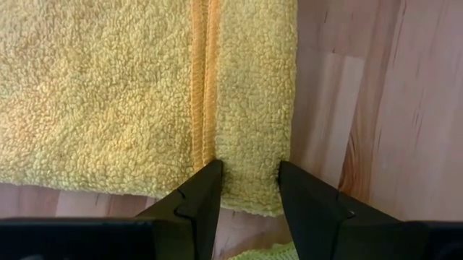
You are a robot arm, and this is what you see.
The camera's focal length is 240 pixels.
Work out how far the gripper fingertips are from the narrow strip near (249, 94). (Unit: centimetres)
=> My estimate: 3.7cm.
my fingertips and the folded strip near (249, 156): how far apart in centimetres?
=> That's about 1.3cm.
